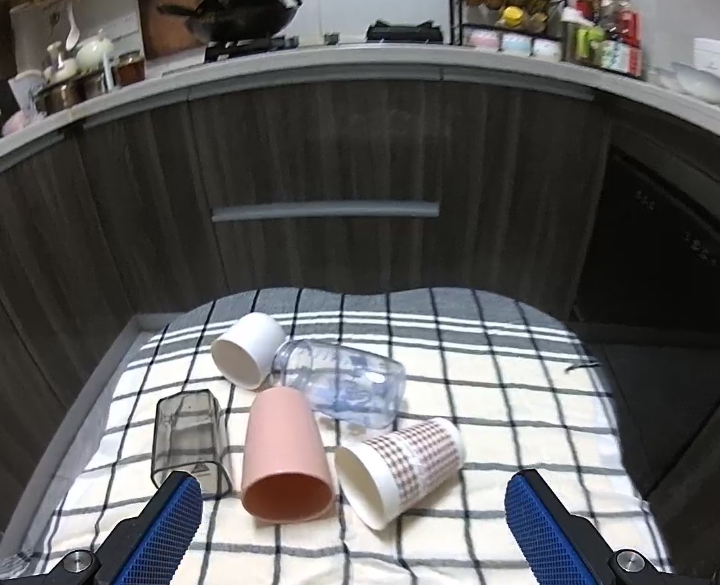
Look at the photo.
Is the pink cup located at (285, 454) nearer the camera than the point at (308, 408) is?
yep
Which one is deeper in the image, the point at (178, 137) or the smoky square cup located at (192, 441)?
the point at (178, 137)
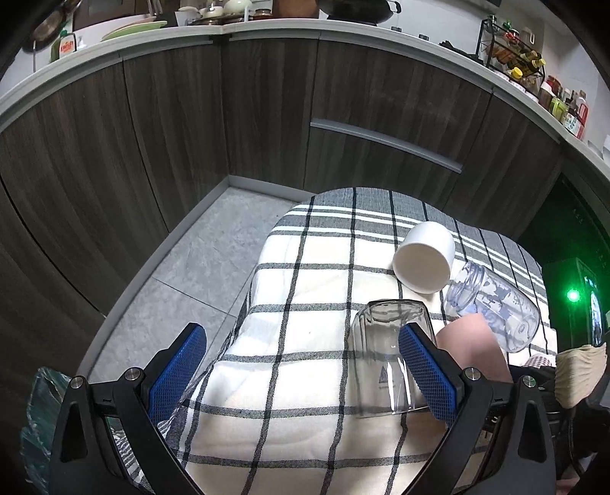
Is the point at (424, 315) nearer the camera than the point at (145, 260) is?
yep
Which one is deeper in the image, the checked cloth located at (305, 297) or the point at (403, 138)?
the point at (403, 138)
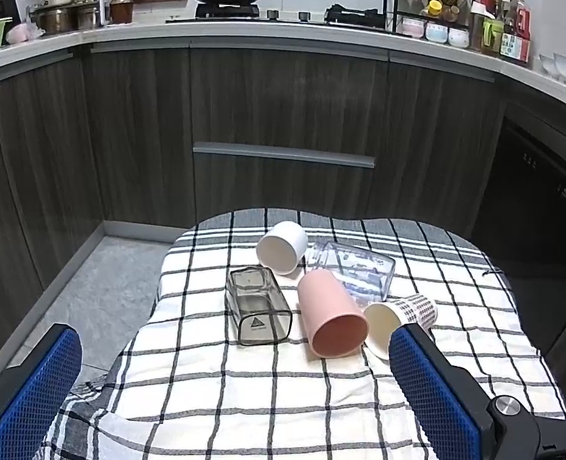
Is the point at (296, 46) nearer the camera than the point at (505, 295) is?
nope
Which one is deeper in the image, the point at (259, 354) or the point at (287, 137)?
the point at (287, 137)
